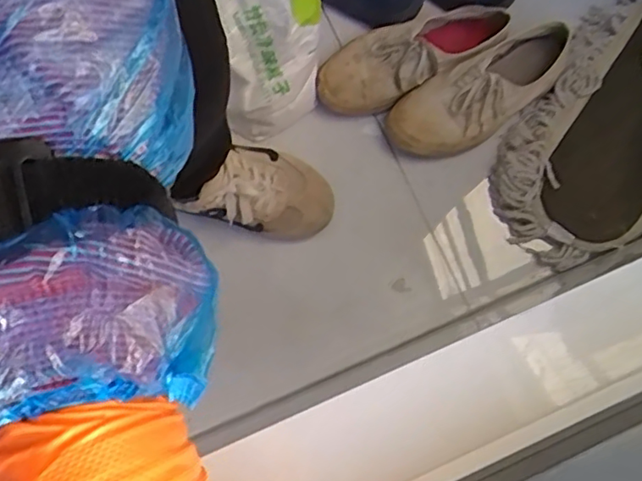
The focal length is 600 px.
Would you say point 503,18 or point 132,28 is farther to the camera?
point 503,18

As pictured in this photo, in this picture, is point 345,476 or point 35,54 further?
point 345,476

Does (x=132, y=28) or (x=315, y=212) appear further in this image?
(x=315, y=212)

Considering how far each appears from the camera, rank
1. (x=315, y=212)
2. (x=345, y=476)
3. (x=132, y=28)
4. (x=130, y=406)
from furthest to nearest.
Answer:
(x=315, y=212) > (x=345, y=476) > (x=132, y=28) > (x=130, y=406)

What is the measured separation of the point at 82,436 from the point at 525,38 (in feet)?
2.435

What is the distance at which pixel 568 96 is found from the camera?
0.767m

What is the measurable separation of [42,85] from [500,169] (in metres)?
0.647

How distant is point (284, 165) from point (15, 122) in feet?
1.690

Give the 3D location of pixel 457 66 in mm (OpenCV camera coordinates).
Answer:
(159, -202, 691)

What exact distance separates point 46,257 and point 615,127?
2.723 ft

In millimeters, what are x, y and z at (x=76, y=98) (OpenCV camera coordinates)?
(-68, -40, 167)

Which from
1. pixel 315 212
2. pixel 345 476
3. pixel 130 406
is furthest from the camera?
pixel 315 212

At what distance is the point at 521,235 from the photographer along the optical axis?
716 mm

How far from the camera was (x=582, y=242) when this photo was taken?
0.683 m

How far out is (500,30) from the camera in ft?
2.413

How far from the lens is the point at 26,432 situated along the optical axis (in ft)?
0.477

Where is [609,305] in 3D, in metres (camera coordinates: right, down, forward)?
(0.153, 0.034, 0.317)

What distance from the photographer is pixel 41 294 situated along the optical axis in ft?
0.500

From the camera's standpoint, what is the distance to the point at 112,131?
176mm

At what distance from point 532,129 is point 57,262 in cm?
69.4

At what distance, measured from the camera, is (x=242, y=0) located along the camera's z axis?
0.537 meters

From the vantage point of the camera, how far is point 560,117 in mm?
749

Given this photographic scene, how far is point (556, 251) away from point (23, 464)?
66.6cm
